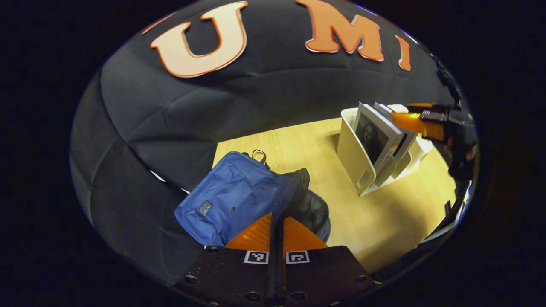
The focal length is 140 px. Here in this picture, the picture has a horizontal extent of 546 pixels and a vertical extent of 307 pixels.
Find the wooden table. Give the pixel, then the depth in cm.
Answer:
(376, 221), 29.1 cm

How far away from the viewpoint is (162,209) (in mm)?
452

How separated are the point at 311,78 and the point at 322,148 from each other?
0.316 metres

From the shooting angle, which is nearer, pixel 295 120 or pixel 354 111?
pixel 354 111

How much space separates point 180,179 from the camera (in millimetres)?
660

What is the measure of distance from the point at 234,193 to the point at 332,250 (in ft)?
1.081

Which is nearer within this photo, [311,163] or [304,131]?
[311,163]

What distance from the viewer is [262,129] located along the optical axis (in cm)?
63.5

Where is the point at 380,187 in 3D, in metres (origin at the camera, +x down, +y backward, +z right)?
(0.127, -0.361, 0.382)

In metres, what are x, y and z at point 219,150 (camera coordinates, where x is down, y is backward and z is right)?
(-0.034, -0.644, -0.262)

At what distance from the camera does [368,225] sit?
0.965 feet

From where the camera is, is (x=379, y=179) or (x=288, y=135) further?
(x=288, y=135)

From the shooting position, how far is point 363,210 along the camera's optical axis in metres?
0.333

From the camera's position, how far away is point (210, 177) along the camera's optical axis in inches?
15.11

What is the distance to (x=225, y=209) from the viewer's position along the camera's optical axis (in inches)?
12.84

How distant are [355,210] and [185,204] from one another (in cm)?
52.5

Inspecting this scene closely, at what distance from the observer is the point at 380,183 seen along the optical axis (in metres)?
0.344

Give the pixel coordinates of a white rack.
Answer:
[354,157]

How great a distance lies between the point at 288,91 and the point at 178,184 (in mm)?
811
